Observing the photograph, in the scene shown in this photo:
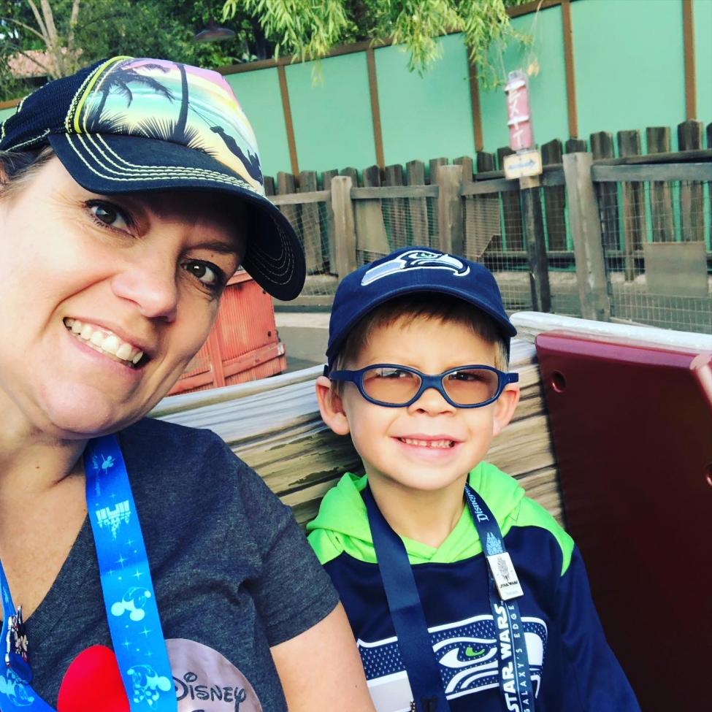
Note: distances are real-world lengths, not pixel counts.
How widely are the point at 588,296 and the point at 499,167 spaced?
3.11m

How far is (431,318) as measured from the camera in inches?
58.4

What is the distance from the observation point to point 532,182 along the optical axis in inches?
249

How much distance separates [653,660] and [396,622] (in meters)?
0.65

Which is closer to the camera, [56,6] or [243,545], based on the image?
[243,545]

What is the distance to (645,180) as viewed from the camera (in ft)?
17.4

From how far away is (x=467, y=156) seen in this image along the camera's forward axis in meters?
8.88

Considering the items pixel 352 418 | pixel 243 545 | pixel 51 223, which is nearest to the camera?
pixel 51 223

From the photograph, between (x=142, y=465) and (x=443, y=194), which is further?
(x=443, y=194)

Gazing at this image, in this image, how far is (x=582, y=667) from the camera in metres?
1.55

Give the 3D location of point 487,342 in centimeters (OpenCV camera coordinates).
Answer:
(26, -3, 154)

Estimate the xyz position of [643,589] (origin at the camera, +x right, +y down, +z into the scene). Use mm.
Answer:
(623, 506, 1684)

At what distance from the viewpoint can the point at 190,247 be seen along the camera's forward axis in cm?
106

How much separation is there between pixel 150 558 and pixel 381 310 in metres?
0.64

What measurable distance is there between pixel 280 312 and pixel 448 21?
12.2 ft

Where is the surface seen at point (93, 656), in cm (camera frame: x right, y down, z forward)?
(-34, 39, 102)

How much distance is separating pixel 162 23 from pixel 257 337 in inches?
341

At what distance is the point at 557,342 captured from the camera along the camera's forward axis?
1.75m

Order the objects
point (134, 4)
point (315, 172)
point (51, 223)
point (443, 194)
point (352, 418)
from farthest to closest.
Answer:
point (134, 4), point (315, 172), point (443, 194), point (352, 418), point (51, 223)

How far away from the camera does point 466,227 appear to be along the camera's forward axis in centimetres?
724

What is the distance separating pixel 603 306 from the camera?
19.6 feet

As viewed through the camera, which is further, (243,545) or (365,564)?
(365,564)

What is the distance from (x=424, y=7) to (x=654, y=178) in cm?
401
